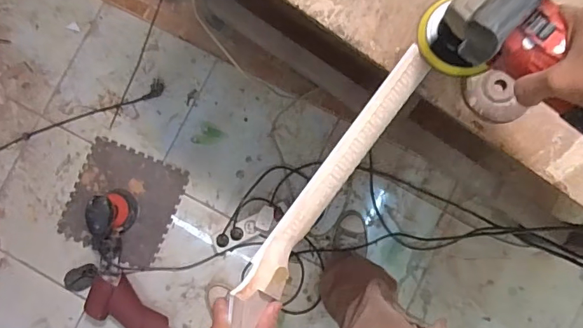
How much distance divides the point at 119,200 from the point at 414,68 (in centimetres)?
94.0

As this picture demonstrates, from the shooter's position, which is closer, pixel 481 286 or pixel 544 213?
pixel 544 213

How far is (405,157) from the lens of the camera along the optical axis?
1.278 m

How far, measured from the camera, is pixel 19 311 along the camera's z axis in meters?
1.270

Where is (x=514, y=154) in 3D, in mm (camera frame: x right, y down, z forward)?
(278, -14, 574)

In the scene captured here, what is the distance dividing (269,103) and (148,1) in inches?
18.87

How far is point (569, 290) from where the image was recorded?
124.1 cm

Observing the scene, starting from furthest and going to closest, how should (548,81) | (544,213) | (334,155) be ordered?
(544,213) > (334,155) > (548,81)

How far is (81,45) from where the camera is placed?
4.240 feet

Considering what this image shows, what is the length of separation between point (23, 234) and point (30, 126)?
31.3 centimetres

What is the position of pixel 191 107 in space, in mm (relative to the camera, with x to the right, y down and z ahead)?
(-293, -166, 1288)

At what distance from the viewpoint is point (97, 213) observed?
3.749 ft

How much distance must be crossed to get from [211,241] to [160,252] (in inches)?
6.02

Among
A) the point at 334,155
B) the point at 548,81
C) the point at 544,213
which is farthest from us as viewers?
the point at 544,213

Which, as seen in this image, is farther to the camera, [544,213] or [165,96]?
[165,96]

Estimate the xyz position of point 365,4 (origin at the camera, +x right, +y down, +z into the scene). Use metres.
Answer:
(0.096, -0.211, 0.582)

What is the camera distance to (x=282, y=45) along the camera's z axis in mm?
1108

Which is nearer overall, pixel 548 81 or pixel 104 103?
pixel 548 81

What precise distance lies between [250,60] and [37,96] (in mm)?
648

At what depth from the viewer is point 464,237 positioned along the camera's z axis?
1.258m

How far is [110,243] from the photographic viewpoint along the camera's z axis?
1201 mm

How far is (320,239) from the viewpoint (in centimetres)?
128.1

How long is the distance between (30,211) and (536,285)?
141.7 cm
